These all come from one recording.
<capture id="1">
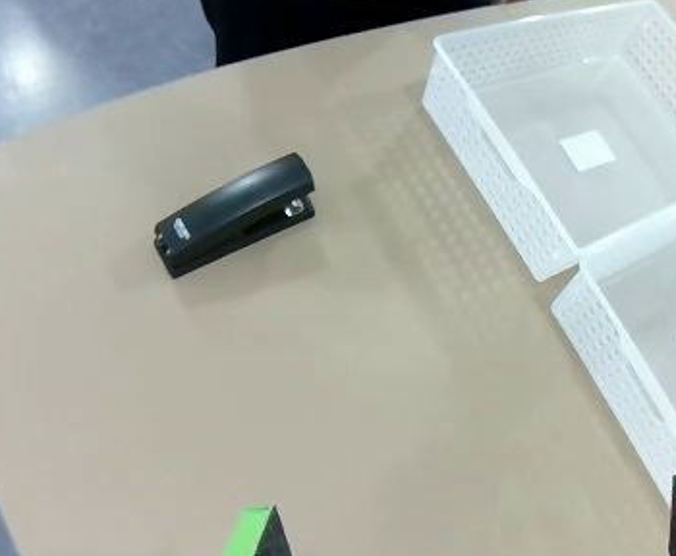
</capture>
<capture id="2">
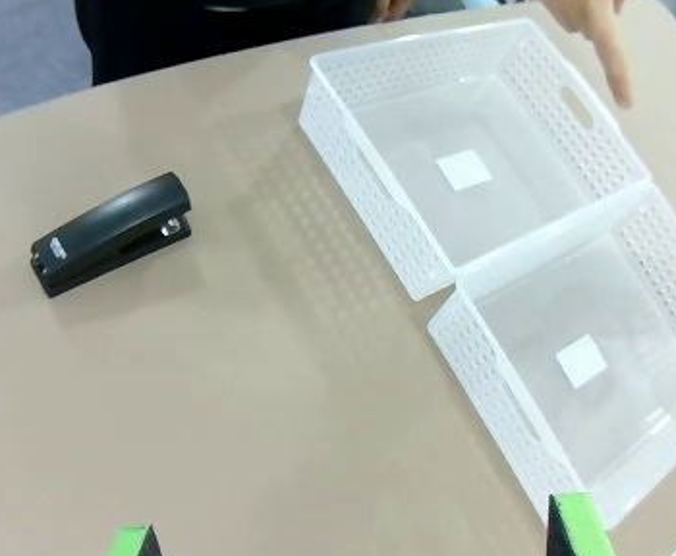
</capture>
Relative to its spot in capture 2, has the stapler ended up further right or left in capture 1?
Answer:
right
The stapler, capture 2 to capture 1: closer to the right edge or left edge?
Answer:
right edge
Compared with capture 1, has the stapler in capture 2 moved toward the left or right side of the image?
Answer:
left
